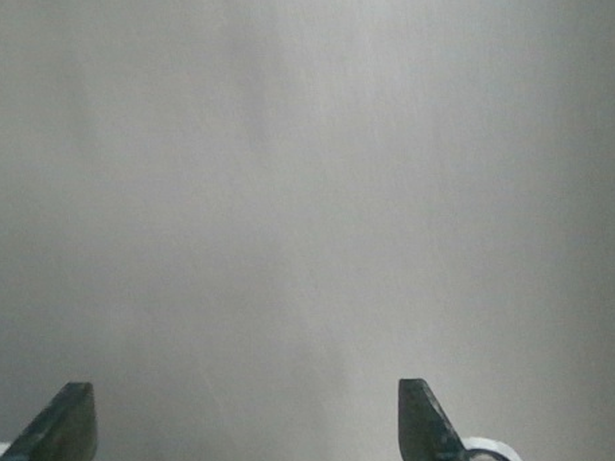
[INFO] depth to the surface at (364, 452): 31.2 centimetres
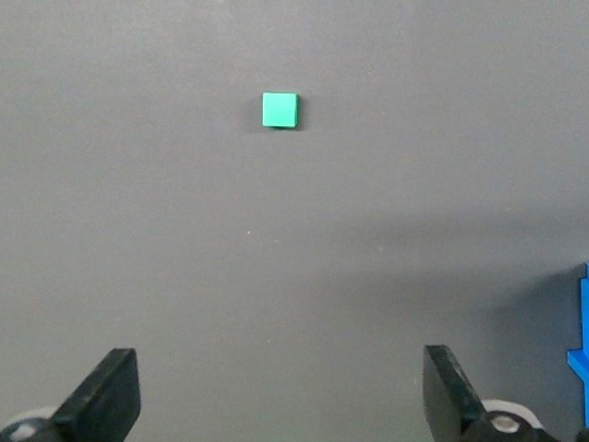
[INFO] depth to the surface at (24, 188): 60.3 centimetres
